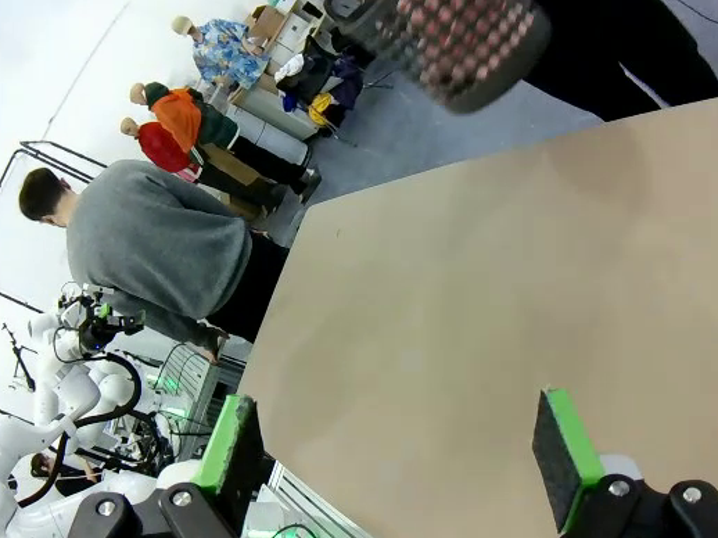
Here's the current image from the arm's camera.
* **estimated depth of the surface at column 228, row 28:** 352.7 centimeters.
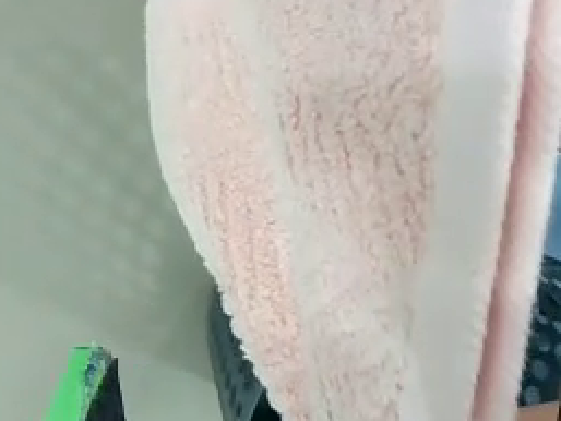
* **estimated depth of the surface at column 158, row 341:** 57.8 centimeters.
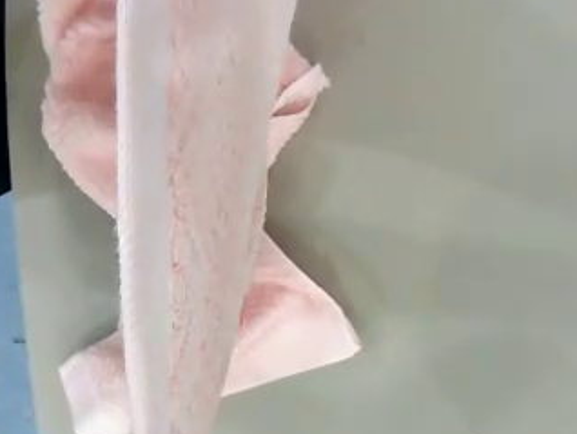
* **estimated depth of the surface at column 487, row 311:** 51.0 centimeters.
